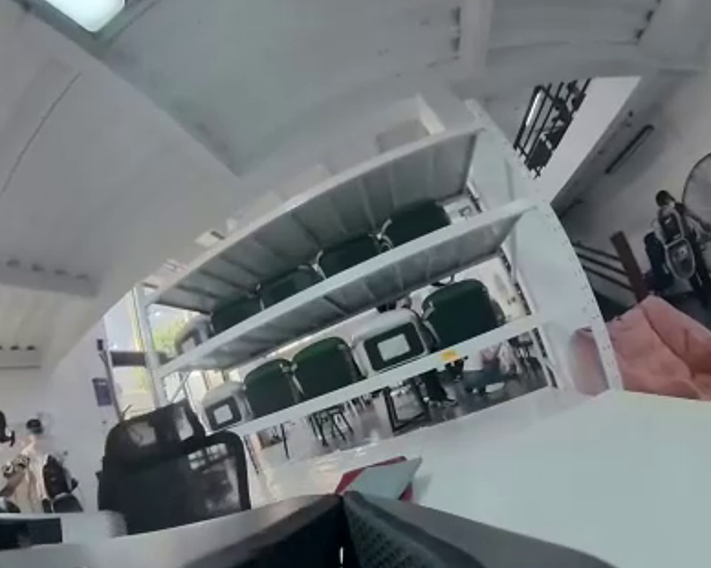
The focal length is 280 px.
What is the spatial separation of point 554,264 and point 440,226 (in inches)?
31.07

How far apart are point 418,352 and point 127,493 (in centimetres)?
123.1

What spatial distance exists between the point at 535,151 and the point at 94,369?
8.95 m

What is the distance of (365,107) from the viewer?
6.817 feet

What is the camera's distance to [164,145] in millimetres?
1735

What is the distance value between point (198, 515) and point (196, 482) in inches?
4.11

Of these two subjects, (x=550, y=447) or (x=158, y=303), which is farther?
(x=158, y=303)

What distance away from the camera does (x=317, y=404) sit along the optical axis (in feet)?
3.40

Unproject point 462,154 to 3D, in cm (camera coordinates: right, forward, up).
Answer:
(55.0, 141.3, 68.8)

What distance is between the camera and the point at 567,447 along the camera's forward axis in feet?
1.50

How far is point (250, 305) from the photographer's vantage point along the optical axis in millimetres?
1390

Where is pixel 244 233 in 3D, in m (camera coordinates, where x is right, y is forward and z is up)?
(-0.539, 1.337, 0.264)

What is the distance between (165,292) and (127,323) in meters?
4.79

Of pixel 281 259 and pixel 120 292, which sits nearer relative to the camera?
pixel 281 259

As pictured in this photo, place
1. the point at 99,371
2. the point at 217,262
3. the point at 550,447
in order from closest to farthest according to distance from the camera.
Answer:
1. the point at 550,447
2. the point at 217,262
3. the point at 99,371

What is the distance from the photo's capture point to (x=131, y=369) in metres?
4.14

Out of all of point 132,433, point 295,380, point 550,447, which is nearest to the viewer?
point 550,447

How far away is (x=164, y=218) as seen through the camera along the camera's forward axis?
2245 mm

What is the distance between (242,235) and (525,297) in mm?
1599

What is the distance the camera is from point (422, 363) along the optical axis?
100.1 cm

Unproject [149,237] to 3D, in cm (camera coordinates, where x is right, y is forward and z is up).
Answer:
(-190.3, 228.4, 53.2)

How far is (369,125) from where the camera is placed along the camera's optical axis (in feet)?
6.78

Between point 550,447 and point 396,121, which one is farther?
point 396,121
